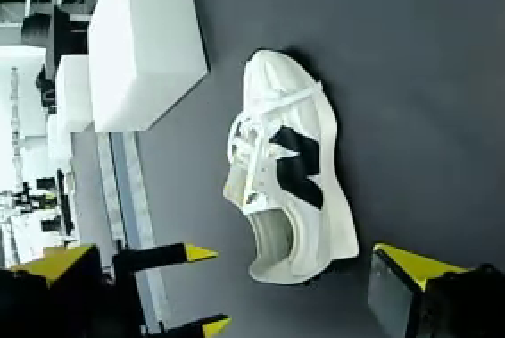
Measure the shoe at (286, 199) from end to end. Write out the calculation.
Real size ≈ 27.6 cm
Edge pixels: (261, 50), (301, 281)
Size in the image = √((301 - 261)² + (281 - 50)²) = 234 px
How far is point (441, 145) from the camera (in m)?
0.316
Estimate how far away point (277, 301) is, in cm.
54.0
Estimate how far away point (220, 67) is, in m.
0.648
